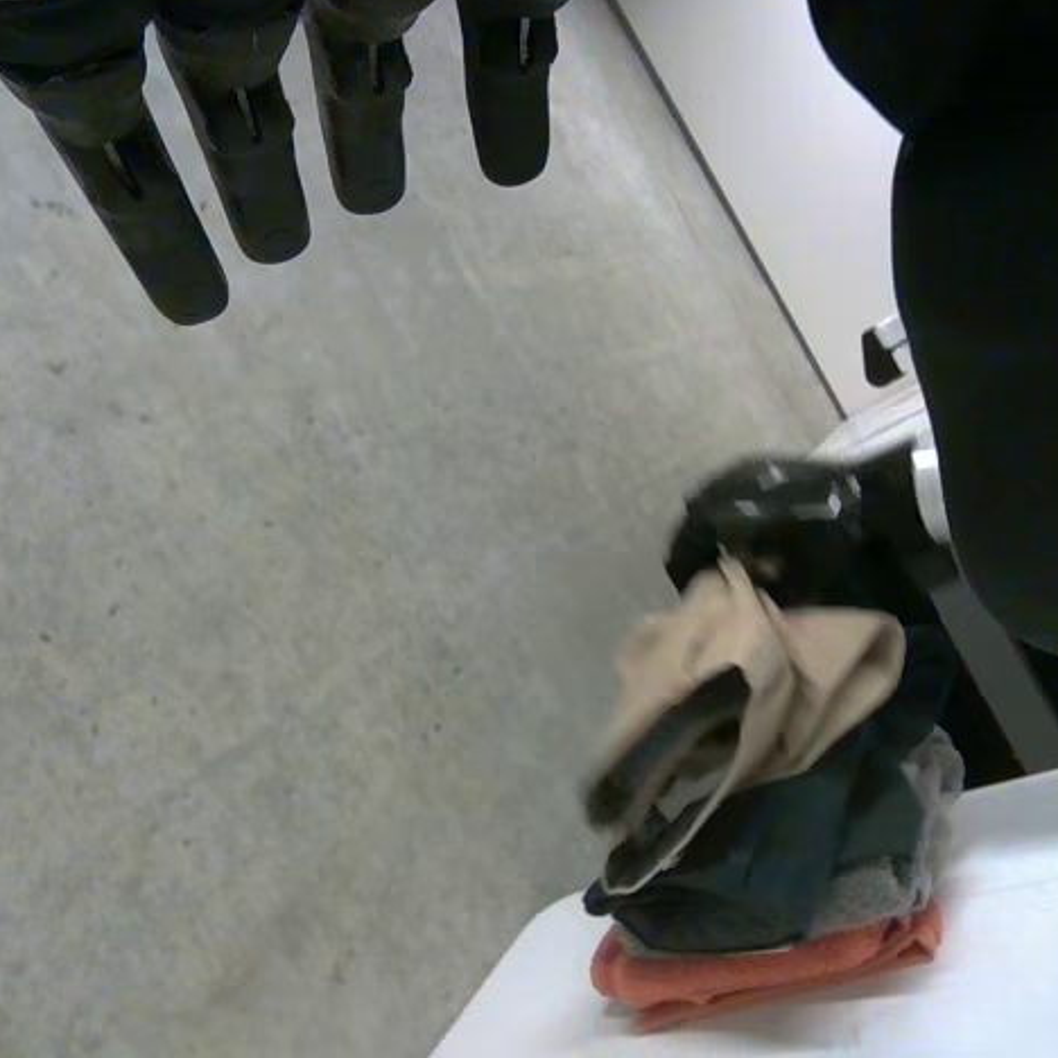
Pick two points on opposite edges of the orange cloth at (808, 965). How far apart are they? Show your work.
True span ≈ 22.2 cm
Edge pixels: (593, 983), (931, 956)
Span in pixels = √((931 − 593)² + (983 − 956)²) = 339 px
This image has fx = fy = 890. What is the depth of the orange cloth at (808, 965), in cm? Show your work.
Distance = focal length × true span ÷ span in pixels = 890 × 22.2 ÷ 339 = 58.3 cm
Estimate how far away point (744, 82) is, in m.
2.43
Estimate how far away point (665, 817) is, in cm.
51.9
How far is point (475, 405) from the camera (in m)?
1.19
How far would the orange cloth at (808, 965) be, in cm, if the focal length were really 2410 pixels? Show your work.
Distance = focal length × true span ÷ span in pixels = 2410 × 22.2 ÷ 339 = 157.8 cm
